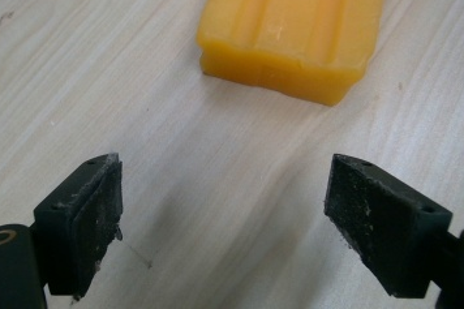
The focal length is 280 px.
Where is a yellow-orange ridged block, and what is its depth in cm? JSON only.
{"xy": [288, 44], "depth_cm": 11.1}
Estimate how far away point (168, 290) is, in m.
0.118
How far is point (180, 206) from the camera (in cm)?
12.7
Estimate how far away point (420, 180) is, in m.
0.123
